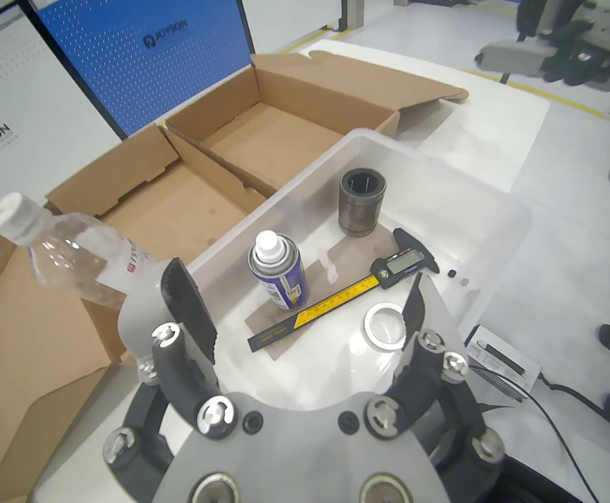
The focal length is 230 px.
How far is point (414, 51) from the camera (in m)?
2.117
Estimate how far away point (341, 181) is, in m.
0.257
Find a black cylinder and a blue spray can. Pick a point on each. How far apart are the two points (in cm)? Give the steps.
Black cylinder: at (361, 201), depth ≈ 24.5 cm
Blue spray can: at (278, 271), depth ≈ 18.3 cm
Offset in the image plane ≈ 11.1 cm
Depth offset = 24.5 − 18.3 = 6.2 cm
Distance = √(offset in the image plane² + depth offset²) = √(11.1² + 6.2²) = 12.7 cm
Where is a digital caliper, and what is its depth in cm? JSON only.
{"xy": [342, 296], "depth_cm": 25.8}
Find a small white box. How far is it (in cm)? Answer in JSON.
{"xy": [505, 362], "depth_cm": 75.3}
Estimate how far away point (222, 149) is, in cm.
42.3
